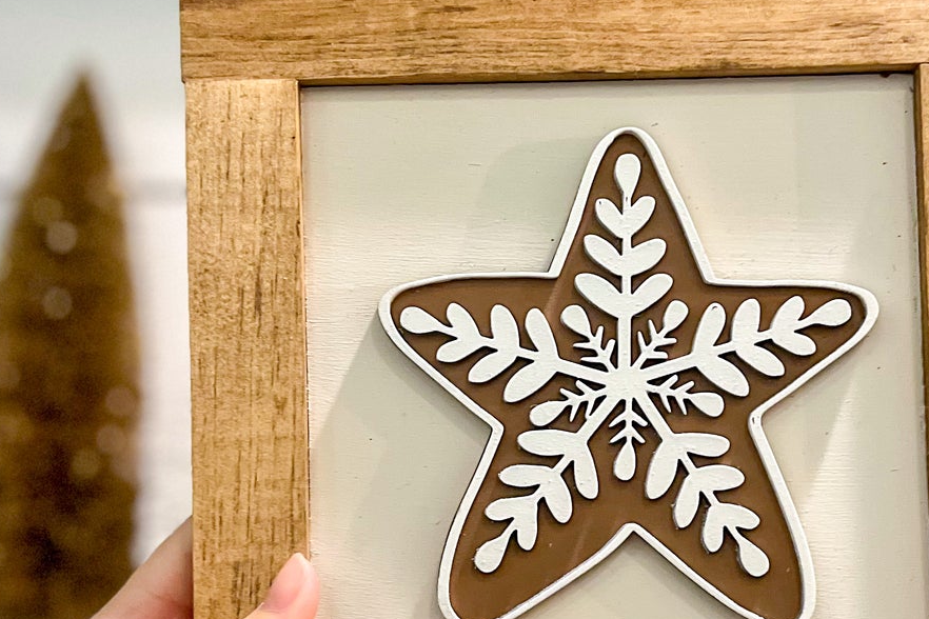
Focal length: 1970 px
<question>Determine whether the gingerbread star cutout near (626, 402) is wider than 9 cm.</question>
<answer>yes</answer>
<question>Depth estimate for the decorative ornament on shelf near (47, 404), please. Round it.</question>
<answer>around 66 cm</answer>
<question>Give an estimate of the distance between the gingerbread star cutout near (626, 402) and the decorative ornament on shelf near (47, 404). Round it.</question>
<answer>around 27 cm</answer>
